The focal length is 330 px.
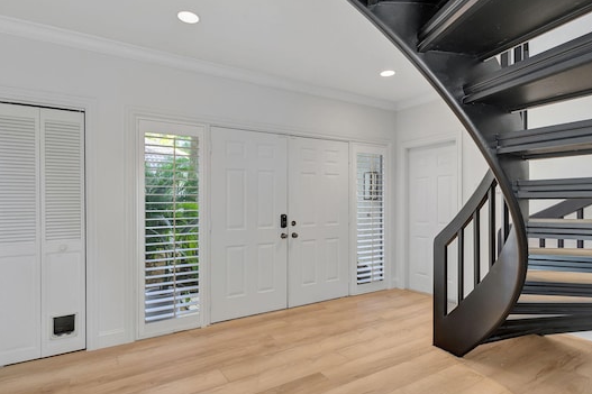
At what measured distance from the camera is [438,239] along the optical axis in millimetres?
2576

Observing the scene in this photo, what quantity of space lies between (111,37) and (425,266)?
4085 millimetres

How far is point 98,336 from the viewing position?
2713mm

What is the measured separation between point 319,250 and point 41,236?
2.58 m

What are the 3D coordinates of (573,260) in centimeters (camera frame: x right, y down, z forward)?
(118, 27, 138)

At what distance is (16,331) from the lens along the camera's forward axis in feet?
8.11

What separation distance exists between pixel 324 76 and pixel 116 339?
3125 millimetres

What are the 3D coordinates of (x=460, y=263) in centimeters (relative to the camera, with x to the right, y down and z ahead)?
(124, 50, 247)

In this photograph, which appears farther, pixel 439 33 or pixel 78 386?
pixel 78 386

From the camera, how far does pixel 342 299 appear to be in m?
3.95

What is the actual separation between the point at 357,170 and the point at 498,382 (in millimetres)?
2620

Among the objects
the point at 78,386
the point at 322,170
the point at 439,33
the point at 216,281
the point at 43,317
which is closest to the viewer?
the point at 439,33

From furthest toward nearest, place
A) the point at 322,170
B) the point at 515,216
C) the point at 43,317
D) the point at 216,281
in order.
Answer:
the point at 322,170 > the point at 216,281 > the point at 43,317 > the point at 515,216

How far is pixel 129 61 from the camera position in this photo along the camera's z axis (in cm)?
287

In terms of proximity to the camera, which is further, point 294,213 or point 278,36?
point 294,213

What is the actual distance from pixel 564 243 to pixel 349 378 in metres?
2.14

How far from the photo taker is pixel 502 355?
246 cm

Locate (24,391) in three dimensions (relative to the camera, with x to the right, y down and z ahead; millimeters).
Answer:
(-1711, 1226, 2120)

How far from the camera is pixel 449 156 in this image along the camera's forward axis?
3.95 m

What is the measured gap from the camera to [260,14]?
7.72 ft

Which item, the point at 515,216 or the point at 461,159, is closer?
the point at 515,216

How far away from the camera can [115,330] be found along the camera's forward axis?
110 inches

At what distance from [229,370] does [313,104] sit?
2810 mm
